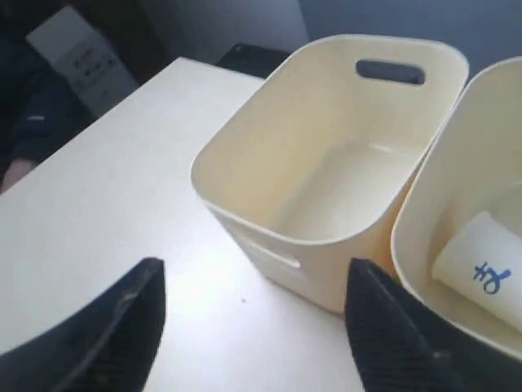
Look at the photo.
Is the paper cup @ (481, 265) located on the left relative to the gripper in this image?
nope
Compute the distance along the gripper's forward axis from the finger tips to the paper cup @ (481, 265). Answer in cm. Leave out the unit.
15.6
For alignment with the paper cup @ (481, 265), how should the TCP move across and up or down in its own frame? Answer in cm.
16.6 right; 9.2 down
